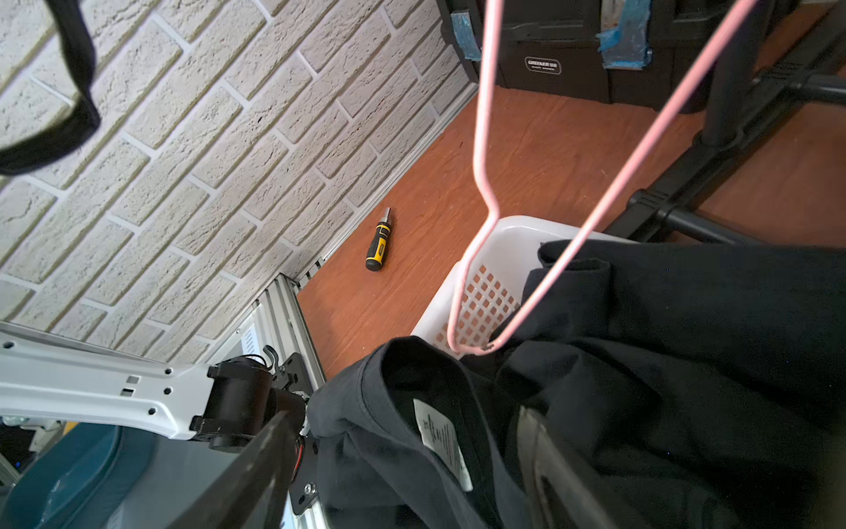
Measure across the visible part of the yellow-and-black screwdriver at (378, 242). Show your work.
True span ≈ 10.0 cm
Opposite edges: (372, 271), (384, 215)
Apparent span = √((384 − 372)² + (271 − 215)²) = 57 px
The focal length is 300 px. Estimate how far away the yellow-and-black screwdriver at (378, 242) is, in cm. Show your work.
Depth = focal length × true span ÷ apparent span = 300 × 10.0 ÷ 57 = 52.6 cm
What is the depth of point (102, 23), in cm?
37.1
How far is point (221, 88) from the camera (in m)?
0.460
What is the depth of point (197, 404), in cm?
31.7
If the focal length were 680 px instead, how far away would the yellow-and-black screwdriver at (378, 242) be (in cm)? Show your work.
Depth = focal length × true span ÷ apparent span = 680 × 10.0 ÷ 57 = 119.3 cm
